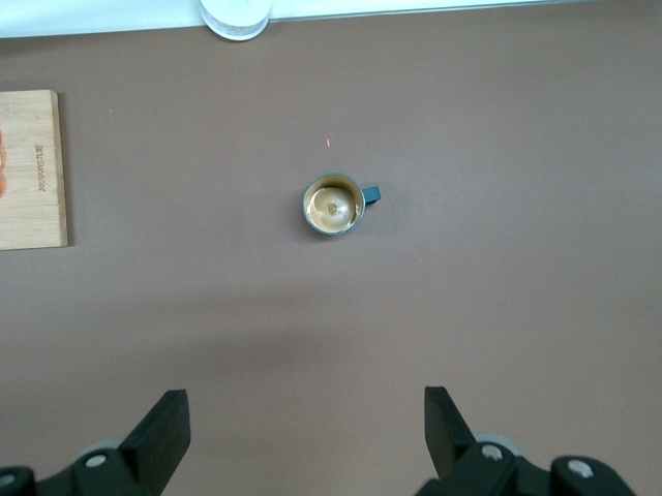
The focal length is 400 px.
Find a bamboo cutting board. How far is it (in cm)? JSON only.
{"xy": [33, 216], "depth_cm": 60.5}
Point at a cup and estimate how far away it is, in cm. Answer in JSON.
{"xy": [334, 202], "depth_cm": 61.8}
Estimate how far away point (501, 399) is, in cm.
62.2
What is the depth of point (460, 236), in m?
0.62
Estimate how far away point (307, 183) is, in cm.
62.2
